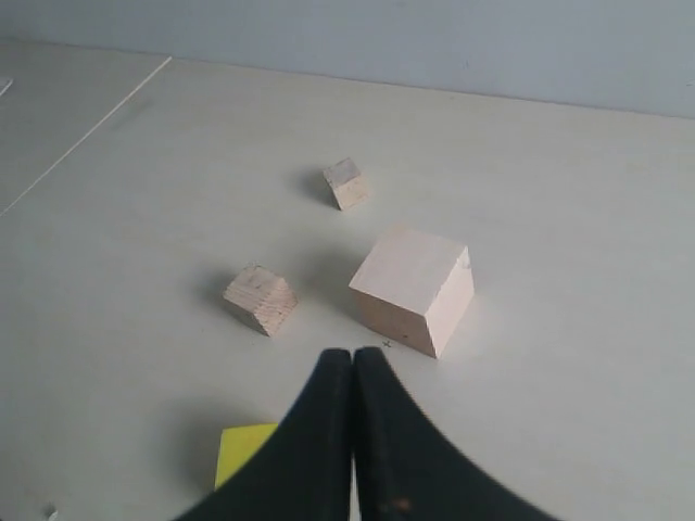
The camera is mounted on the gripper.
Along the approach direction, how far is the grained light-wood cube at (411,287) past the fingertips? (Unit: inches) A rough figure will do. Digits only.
12
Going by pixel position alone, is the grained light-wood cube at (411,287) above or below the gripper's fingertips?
above
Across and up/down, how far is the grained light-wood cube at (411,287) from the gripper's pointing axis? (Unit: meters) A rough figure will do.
0.06 right and 0.13 down
